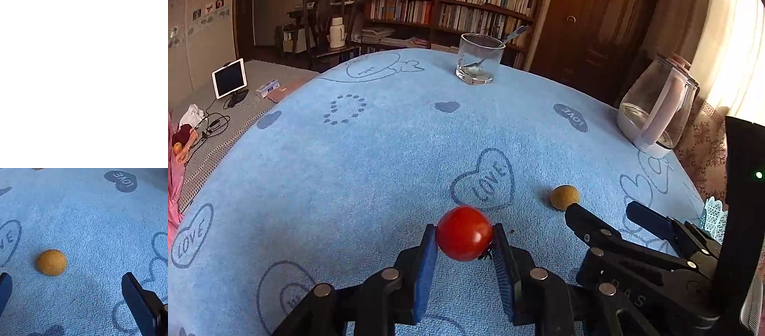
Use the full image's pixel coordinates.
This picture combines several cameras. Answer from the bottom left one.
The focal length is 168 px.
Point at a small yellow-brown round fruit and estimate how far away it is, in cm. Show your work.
Pixel: (51, 262)
Edge pixels: (34, 262), (67, 262)
Size in the image = 67 - 34 = 33 px
True size: about 3.2 cm
Depth = focal length * true size / size in the image = 168 * 3.2 / 33 = 16.3 cm
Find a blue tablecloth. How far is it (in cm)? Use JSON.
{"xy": [94, 216], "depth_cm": 21.4}
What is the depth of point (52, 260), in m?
0.150
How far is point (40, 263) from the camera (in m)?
0.153
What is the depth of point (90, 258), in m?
0.171
